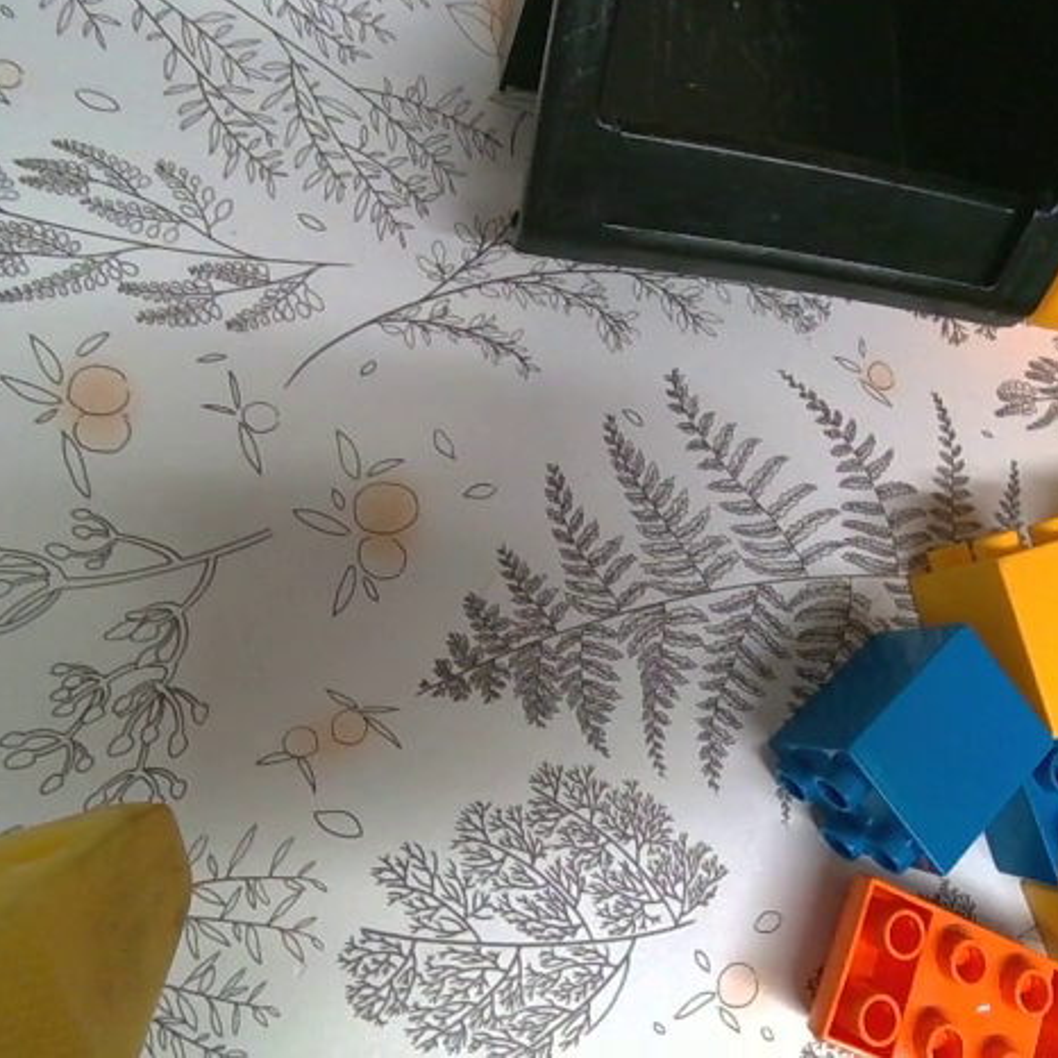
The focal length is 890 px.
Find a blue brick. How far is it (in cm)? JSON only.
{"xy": [920, 739], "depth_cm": 16.9}
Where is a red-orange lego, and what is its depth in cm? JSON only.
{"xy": [920, 984], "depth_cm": 17.5}
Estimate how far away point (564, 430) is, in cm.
19.4
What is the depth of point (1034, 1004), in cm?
17.9
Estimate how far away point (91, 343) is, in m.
0.17
